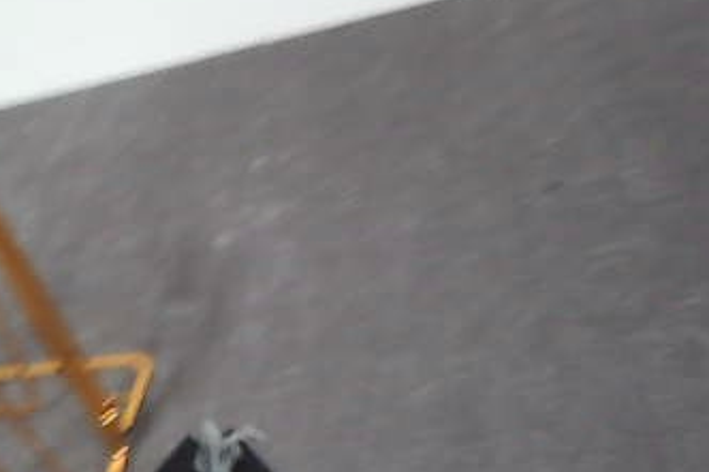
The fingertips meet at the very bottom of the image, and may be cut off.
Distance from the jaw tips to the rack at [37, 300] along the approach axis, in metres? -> about 0.257 metres
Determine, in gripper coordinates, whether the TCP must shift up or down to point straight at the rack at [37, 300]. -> down
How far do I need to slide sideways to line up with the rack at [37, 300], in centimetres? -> 7.7 centimetres left
